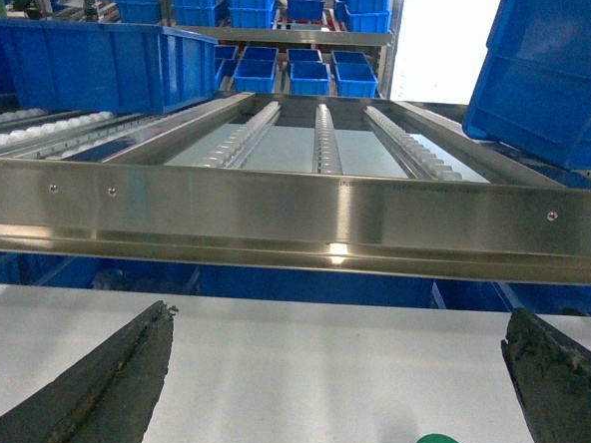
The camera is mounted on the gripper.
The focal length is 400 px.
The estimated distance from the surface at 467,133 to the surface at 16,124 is 80.9 cm.
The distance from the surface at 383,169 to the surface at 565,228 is 34.6 cm.
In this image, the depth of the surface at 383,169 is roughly 68.4 cm.
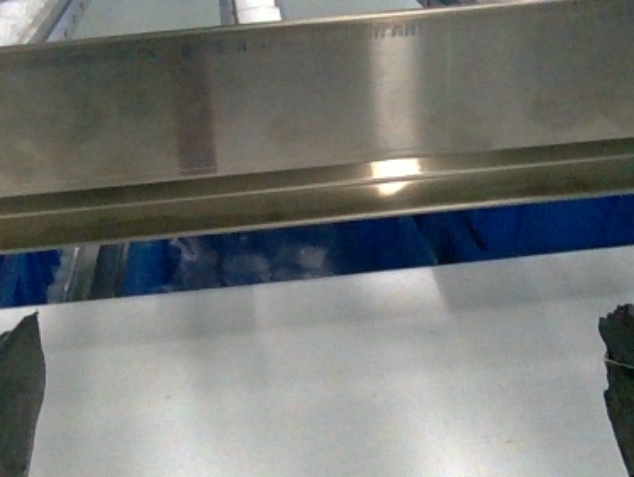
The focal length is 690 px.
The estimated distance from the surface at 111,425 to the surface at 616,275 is 29.0 cm.
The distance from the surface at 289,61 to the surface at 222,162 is 5.3 cm.
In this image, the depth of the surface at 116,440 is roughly 32.6 cm.
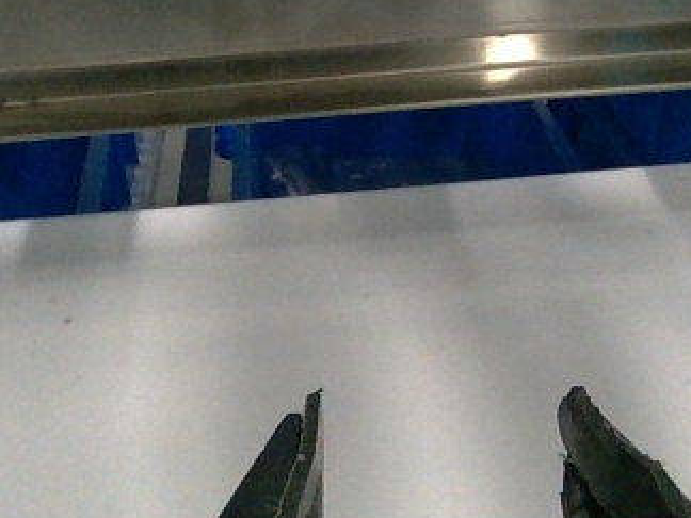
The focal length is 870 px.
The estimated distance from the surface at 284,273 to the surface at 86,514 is 13.8 cm.
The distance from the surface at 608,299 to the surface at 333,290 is 12.5 cm.
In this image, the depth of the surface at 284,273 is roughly 40.6 cm.
